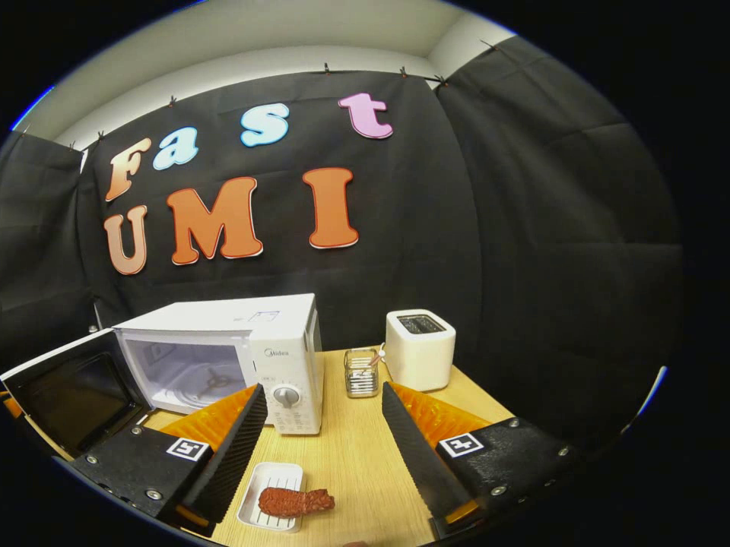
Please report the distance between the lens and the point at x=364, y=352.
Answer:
571 millimetres
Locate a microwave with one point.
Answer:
x=258, y=349
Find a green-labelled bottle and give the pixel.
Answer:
green-labelled bottle not visible
